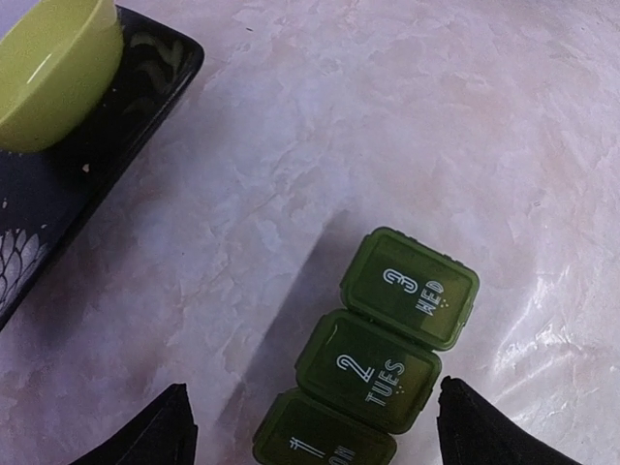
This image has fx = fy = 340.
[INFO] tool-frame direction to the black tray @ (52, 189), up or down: up
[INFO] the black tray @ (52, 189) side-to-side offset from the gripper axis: 0.138 m left
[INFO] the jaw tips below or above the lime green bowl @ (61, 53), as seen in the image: below
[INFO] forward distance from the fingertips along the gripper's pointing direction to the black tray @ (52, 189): 0.079 m
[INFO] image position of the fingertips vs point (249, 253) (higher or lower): lower
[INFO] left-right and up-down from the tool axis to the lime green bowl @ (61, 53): 0.105 m left; 0.109 m up
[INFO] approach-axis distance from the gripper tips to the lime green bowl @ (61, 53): 0.063 m
